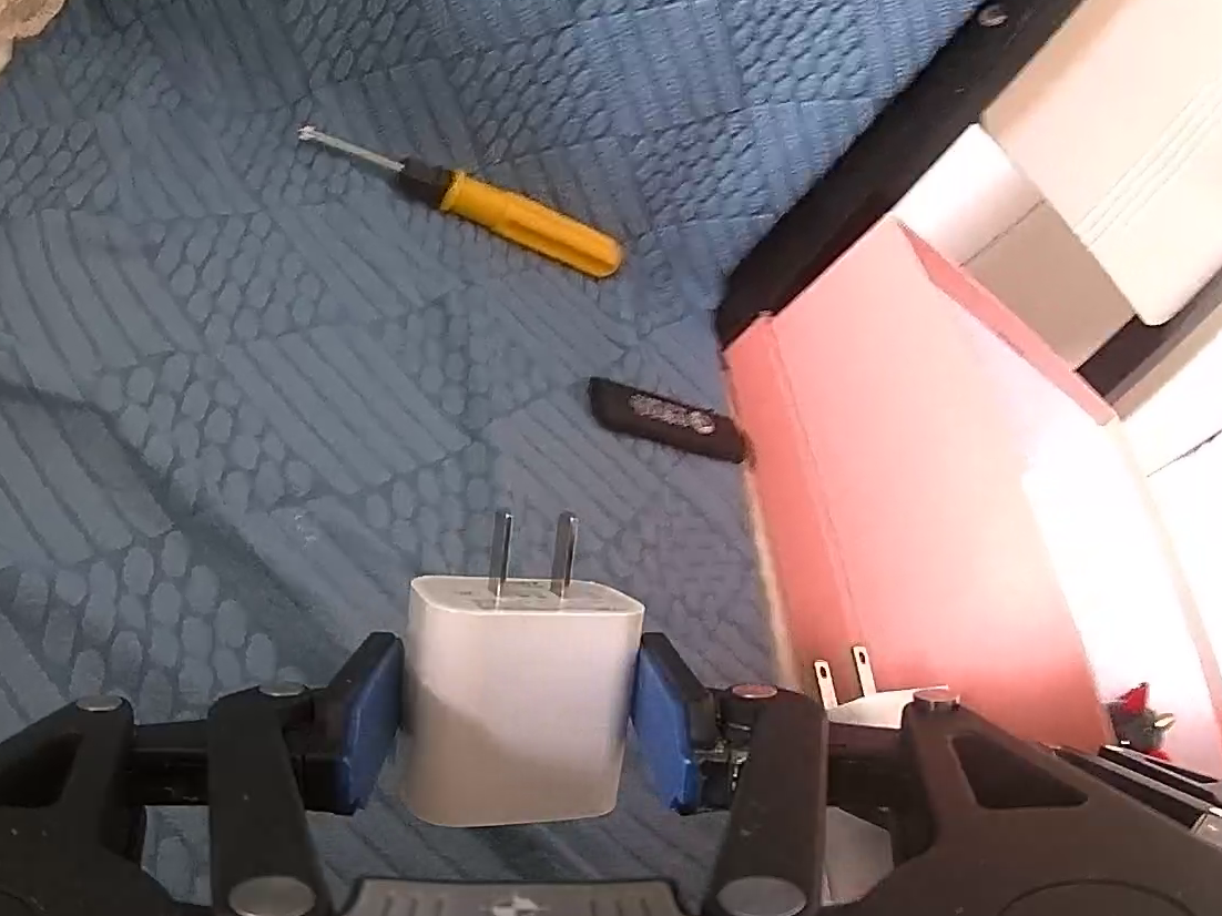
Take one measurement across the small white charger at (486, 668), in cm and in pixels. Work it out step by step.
Real span ≈ 3.8 cm
Edges: (406, 666), (636, 674)
Apparent span = √((636 - 406)² + (674 - 666)²) = 230 px
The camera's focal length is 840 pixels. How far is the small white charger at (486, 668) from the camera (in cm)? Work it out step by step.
Distance = focal length · real span / apparent span = 840 · 3.8 / 230 = 13.9 cm
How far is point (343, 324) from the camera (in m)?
0.298
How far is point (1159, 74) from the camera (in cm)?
32.4
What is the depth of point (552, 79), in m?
0.363
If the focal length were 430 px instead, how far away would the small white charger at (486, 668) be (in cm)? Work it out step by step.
Distance = focal length · real span / apparent span = 430 · 3.8 / 230 = 7.1 cm
